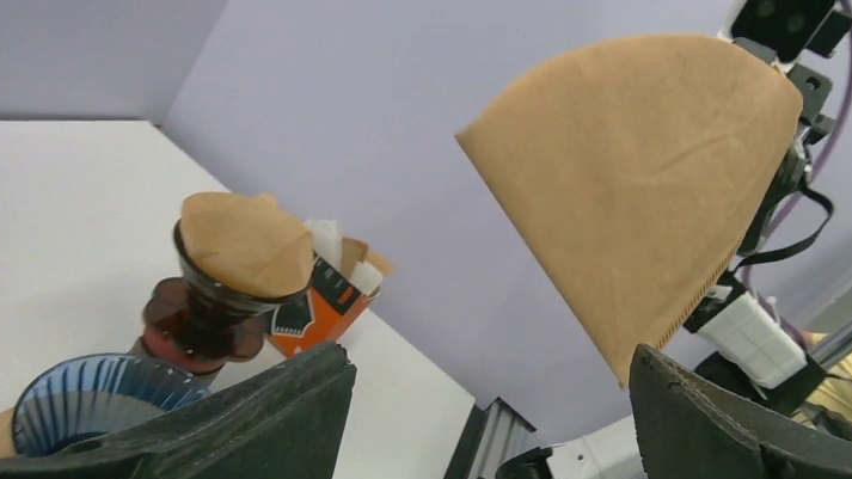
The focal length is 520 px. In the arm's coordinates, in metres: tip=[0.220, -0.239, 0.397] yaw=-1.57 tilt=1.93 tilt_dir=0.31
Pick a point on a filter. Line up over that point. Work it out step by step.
Filter: at (100, 393)
Spot straight below the gripper: below the picture
Offset right in the picture ≈ -0.114 m
Offset up in the picture ≈ 0.107 m
Picture right, in the arm's axes = (cos(yaw), sin(yaw)) = (cos(-1.57), sin(-1.57)) = (0.001, -1.000)
Picture up, in the arm's axes = (-sin(yaw), cos(yaw)) = (1.000, 0.001)
Move = offset right × picture right + offset up × picture up = -0.114 × (0.001, -1.000) + 0.107 × (1.000, 0.001) = (0.107, 0.114) m
Target = tip + move = (0.220, -0.239) + (0.107, 0.114) = (0.327, -0.125) m
Length of the move = √(0.107² + 0.114²) = 0.156 m
Lined up before moving (within 0.02 m)? 0.156 ≥ 0.02, so no
